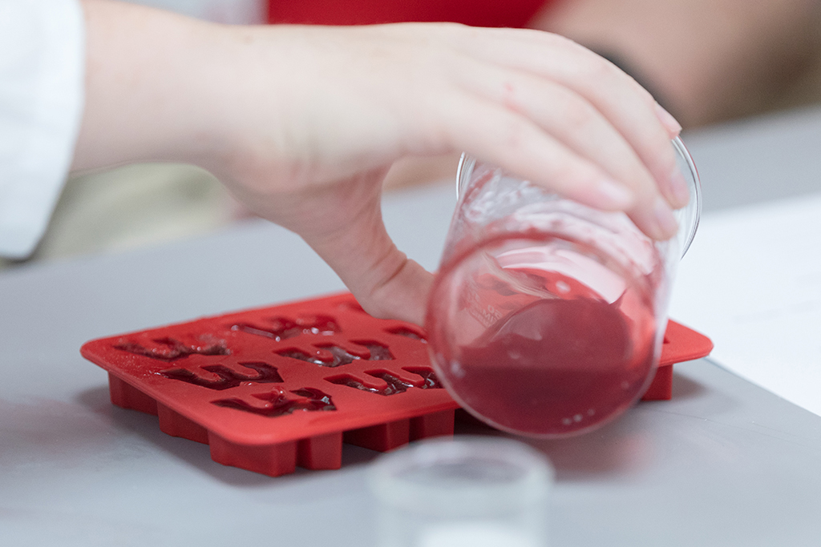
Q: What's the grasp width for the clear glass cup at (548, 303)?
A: about 2.6 inches
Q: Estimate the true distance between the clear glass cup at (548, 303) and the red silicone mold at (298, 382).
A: about 3.3 inches
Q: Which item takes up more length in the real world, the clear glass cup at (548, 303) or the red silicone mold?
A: the red silicone mold
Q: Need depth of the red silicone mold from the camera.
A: about 16.7 inches
